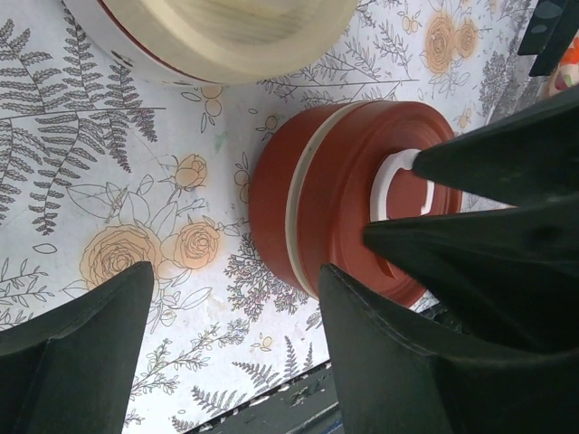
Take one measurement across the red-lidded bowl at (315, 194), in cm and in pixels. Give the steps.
Real span ≈ 12.4 cm
Edges: (251, 189), (459, 208)
Span in the image = √((459 − 251)² + (208 − 189)²) = 209 px
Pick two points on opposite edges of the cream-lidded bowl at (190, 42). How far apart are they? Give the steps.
Real span ≈ 9.7 cm
Edges: (95, 42), (334, 42)
Span in the image = 334 − 95 = 239 px
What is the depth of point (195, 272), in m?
0.214
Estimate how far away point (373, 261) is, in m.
0.197
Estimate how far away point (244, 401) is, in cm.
25.5
